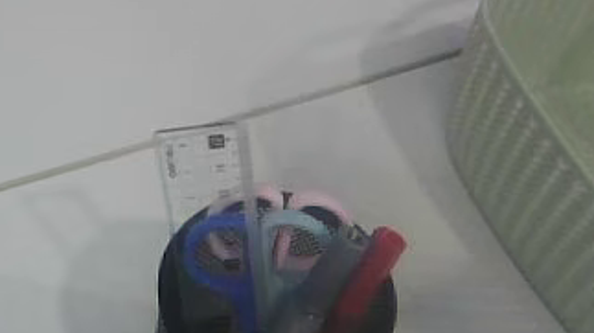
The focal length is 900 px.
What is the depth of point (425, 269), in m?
0.440
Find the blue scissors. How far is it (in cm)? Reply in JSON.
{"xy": [216, 273], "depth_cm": 30.5}
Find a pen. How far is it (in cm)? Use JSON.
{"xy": [298, 319], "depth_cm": 31.0}
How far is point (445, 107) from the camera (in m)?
0.495
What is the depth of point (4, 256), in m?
0.411
